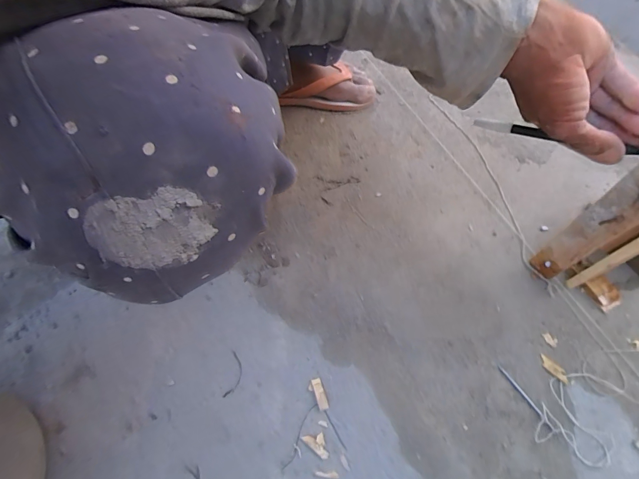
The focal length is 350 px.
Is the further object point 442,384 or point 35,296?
point 35,296

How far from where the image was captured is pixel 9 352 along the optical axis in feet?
1.298

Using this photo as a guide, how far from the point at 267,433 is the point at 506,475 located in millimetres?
243

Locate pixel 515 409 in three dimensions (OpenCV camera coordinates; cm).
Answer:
(21.2, 18.3, 37.4)

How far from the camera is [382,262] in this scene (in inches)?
17.86

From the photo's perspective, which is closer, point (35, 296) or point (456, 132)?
point (35, 296)

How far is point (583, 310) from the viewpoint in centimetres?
43.0

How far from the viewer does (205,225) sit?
13.1cm

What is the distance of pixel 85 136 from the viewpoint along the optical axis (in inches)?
4.19

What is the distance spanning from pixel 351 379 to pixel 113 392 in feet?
0.844

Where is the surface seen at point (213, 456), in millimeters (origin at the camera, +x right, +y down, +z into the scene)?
(-106, 218, 348)

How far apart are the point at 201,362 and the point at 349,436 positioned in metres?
0.181

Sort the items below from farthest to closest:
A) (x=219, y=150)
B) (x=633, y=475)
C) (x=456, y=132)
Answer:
(x=456, y=132)
(x=633, y=475)
(x=219, y=150)

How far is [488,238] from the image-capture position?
478 millimetres

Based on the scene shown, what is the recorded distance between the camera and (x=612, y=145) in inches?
11.58

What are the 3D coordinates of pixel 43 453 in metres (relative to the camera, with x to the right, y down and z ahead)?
(-0.270, 0.210, 0.339)

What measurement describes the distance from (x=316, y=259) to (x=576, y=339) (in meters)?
0.327

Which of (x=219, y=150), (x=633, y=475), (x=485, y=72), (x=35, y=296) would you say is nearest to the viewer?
(x=219, y=150)

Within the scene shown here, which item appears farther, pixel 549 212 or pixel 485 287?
pixel 549 212

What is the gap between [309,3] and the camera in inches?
10.09

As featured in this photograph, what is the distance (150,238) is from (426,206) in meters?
0.442

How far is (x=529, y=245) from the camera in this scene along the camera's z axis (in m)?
0.468

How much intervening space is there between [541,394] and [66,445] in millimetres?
504
